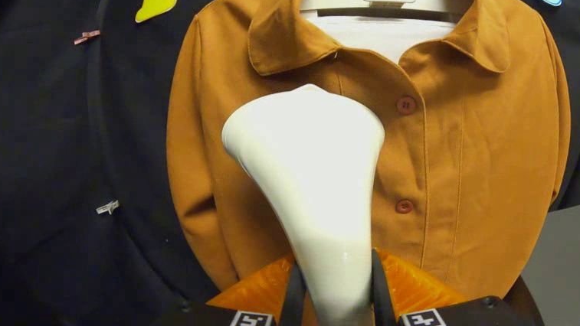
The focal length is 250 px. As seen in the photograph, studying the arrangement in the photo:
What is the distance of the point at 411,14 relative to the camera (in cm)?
15.4

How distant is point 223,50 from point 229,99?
0.168 feet

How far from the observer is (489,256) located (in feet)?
0.615

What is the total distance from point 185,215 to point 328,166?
17.8 cm

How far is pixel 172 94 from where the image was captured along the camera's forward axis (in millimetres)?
217

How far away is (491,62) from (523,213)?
0.569 ft

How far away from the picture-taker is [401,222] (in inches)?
7.83

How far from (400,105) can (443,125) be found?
42 mm

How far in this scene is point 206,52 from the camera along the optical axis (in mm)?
196

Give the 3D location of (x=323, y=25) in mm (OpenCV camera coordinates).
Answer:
(21, -118, 161)

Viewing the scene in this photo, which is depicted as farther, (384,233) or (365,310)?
(384,233)

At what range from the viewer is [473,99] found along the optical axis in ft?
0.504

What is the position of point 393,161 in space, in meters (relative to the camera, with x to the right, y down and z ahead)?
(0.080, -0.001, 0.183)

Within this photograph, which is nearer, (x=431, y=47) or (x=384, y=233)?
(x=431, y=47)

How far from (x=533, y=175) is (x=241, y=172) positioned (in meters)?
0.271

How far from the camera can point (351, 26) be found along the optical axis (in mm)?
157

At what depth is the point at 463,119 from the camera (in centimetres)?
16.1

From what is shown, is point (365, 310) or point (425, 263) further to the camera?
point (425, 263)

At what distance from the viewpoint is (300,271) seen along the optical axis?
120mm

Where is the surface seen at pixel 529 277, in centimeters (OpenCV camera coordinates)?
(27.7, 17.6, 16.5)

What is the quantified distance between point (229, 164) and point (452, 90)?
195 millimetres

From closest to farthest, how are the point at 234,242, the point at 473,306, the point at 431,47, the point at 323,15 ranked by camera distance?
the point at 473,306 < the point at 431,47 < the point at 323,15 < the point at 234,242

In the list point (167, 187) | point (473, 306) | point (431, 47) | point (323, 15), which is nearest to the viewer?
point (473, 306)
